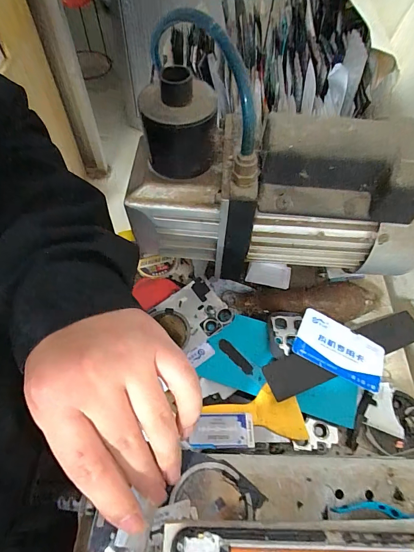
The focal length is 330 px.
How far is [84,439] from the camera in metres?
0.167

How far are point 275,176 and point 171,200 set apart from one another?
8.5 centimetres

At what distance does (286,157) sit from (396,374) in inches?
9.70

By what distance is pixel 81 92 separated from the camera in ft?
4.191

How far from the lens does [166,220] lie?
273 millimetres

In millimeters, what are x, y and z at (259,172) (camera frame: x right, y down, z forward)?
(41, -81, 256)

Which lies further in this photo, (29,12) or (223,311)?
(29,12)

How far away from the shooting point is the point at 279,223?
283mm

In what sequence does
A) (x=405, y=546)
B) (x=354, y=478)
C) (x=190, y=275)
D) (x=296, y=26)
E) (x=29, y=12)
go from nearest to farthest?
(x=405, y=546) < (x=354, y=478) < (x=190, y=275) < (x=296, y=26) < (x=29, y=12)

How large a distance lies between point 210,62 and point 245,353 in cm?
61.8

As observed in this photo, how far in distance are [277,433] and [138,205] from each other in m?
0.227

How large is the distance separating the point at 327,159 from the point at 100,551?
293 mm

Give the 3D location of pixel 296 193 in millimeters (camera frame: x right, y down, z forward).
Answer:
(72, -66, 262)

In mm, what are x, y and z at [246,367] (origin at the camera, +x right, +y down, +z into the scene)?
(38, 88, 314)

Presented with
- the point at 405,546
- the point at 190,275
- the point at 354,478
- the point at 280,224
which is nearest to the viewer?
the point at 405,546

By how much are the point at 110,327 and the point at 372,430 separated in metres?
0.258

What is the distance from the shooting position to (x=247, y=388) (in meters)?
0.304

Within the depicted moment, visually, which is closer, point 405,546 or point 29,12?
point 405,546

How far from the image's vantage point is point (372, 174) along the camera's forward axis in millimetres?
251

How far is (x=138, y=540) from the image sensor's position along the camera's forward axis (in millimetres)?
196

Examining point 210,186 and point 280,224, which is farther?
point 280,224

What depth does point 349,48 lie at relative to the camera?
53.8cm

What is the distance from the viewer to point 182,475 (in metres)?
0.214
